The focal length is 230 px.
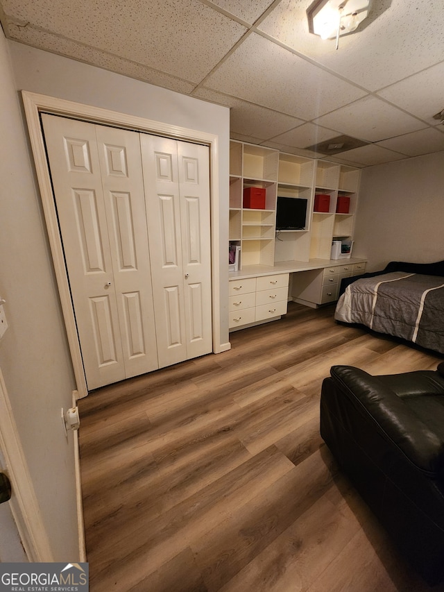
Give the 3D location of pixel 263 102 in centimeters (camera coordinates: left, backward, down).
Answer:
(-35, -201, -166)

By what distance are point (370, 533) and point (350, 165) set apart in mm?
4744

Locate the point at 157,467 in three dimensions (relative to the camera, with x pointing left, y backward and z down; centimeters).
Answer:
(38, -139, 101)

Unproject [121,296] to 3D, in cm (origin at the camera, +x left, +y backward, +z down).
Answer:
(85, -197, 1)

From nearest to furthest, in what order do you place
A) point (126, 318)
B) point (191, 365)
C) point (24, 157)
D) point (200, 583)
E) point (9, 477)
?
point (9, 477)
point (200, 583)
point (24, 157)
point (126, 318)
point (191, 365)

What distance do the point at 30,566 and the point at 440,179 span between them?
203 inches

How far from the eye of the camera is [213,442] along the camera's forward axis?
1.54 meters

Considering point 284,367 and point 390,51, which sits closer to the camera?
point 390,51

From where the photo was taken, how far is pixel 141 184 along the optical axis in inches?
73.3

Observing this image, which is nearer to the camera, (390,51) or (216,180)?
(390,51)

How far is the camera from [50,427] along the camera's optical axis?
0.83 meters

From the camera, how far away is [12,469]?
45 cm

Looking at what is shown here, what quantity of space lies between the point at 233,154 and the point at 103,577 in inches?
138

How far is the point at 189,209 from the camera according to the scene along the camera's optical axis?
211 cm

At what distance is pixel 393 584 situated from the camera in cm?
92

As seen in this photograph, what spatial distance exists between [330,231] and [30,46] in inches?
158

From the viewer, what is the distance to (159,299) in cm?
214

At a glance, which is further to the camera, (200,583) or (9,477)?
(200,583)

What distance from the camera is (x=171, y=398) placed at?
6.34ft

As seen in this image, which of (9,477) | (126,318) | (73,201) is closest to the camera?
(9,477)

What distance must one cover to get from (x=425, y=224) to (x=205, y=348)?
3.90 meters

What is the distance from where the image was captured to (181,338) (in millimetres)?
2355

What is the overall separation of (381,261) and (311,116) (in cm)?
299
